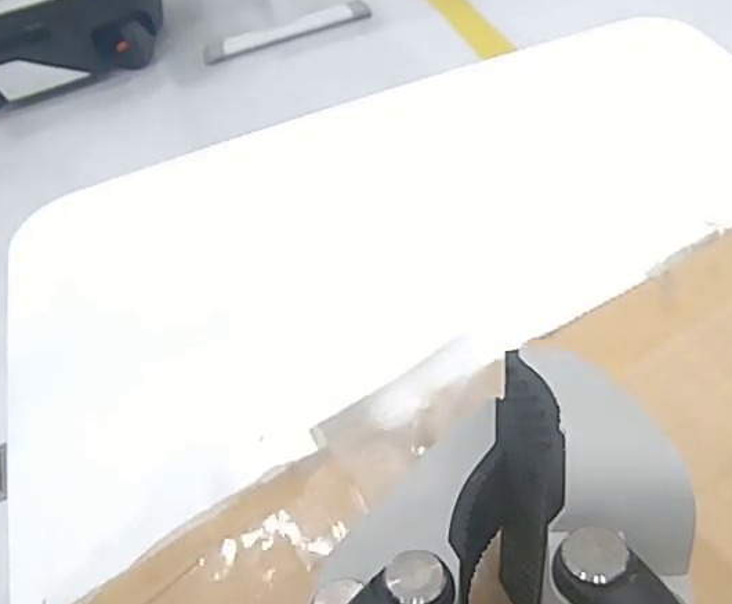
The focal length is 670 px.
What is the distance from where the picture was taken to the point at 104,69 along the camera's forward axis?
1993 mm

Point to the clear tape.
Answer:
[373, 418]

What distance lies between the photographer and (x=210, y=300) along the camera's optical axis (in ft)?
1.52

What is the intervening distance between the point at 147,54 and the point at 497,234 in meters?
1.77

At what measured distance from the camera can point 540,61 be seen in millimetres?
589

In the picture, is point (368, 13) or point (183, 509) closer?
point (183, 509)

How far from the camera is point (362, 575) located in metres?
0.09

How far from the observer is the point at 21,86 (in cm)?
202.1

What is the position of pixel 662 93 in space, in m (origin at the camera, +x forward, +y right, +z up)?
(0.524, 0.231, 0.168)

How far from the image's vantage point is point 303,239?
48.8 centimetres

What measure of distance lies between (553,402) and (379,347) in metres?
0.30

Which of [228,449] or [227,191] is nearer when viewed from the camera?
[228,449]

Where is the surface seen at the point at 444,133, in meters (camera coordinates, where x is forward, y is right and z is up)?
(0.541, 0.057, 0.128)

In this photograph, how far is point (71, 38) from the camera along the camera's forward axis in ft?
6.19

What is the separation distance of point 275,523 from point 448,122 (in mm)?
450

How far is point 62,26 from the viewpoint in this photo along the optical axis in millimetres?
1853

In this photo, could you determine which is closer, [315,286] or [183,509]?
[183,509]

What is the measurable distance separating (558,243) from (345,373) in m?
0.16
